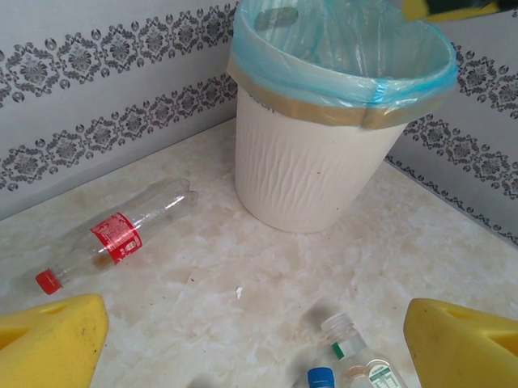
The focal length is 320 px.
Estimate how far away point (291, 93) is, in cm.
33.7
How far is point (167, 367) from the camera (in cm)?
38.7
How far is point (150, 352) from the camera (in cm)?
39.5
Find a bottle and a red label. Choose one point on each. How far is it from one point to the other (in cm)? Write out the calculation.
Bottle: pixel (101, 246), depth ~ 42.0 cm
Red label: pixel (116, 232), depth ~ 43.1 cm
Gap in the image plane ~ 2.2 cm
Depth gap = 43.1 - 42.0 = 1.1 cm
Distance = sqrt(gap in the image plane**2 + depth gap**2) = sqrt(2.2**2 + 1.1**2) = 2.5 cm
